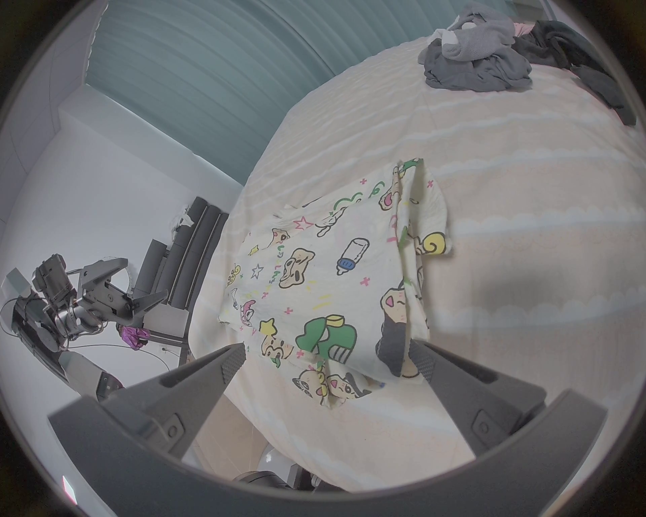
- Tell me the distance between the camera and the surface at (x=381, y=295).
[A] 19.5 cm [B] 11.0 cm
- [B] 11.0 cm
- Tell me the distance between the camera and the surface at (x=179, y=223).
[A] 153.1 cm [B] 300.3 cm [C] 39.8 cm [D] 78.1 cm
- [A] 153.1 cm
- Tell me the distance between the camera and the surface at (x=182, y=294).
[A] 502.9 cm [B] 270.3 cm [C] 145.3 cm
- [C] 145.3 cm
